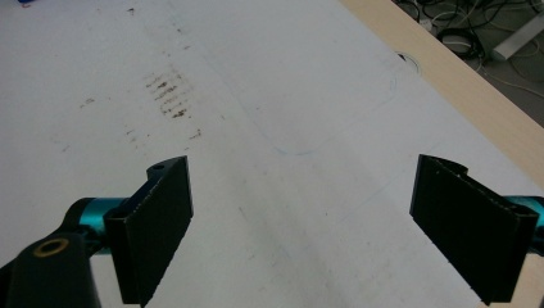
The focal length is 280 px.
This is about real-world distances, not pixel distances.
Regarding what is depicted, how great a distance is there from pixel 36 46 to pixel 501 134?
1.857 feet

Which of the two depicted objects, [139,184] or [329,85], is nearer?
[139,184]

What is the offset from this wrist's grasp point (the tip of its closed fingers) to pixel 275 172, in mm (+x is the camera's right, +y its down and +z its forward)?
(-5, 10, 164)

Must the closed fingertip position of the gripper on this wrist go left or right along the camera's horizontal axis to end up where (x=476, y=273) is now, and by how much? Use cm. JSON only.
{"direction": "right", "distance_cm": 4.5}

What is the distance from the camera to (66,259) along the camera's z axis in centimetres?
5.4

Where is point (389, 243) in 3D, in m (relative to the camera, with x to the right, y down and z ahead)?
(0.108, 0.081, 0.252)

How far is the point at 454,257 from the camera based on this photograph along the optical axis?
80 mm

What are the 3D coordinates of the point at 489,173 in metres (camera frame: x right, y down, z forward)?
(0.224, 0.020, 0.282)

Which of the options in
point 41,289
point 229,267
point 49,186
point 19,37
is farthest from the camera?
point 19,37

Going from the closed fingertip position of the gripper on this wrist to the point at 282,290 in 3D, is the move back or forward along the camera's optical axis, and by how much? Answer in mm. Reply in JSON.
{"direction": "forward", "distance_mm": 121}

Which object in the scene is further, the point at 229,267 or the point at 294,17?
the point at 294,17

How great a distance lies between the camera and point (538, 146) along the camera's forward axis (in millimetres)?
323

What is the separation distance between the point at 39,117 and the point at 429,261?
1.362 ft

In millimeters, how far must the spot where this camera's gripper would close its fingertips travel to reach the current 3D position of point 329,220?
162

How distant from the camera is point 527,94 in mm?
1071

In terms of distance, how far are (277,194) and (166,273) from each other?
0.119 m

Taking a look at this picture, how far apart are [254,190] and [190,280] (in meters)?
0.095

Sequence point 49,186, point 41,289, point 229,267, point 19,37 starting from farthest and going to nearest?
point 19,37, point 49,186, point 229,267, point 41,289

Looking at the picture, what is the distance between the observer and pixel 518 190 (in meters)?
0.277

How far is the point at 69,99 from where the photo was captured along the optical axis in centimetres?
30.5

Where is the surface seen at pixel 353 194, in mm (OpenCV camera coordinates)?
(80, 39, 269)

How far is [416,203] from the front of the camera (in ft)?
0.324

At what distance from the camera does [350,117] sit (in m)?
0.304

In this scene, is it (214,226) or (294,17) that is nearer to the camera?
(214,226)

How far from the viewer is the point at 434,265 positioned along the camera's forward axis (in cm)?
24.6

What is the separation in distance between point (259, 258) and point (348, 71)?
23.2 centimetres

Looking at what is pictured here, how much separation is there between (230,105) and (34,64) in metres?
0.239
